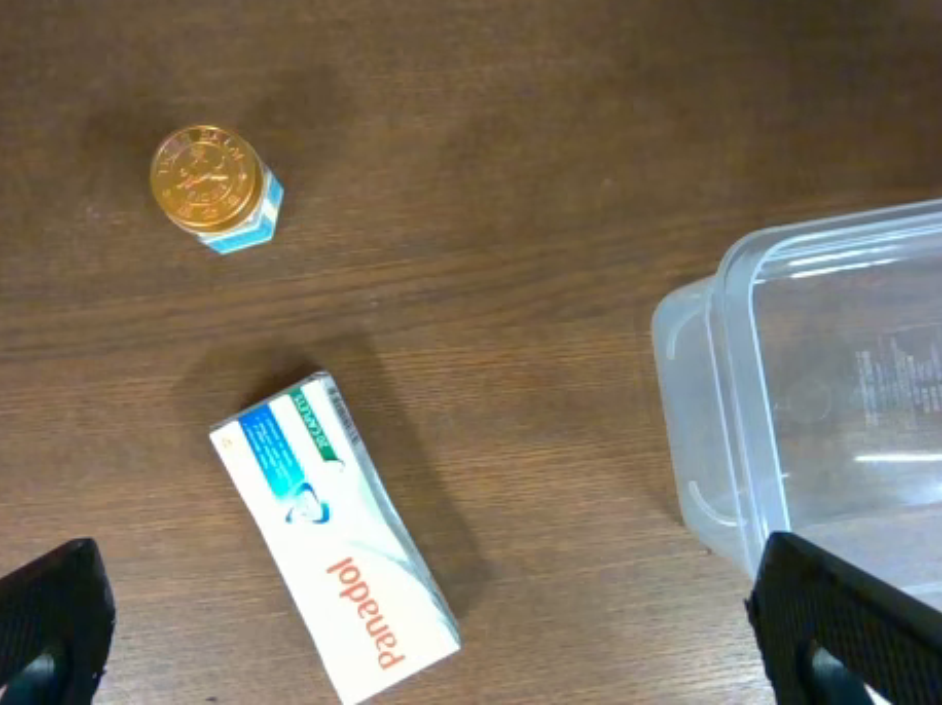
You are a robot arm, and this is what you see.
Prompt: Is the gold lid too wide to fit between gripper fingers opened all the way to 0.092 m?
Response: No.

Prompt: Compared with the gold lid, which side is the container at (877,348) on in the image, left or right?
Response: Right.

Prompt: With the gold lid as the fixed target, is the container at (877,348) moved down or up in the image?
Response: Up.

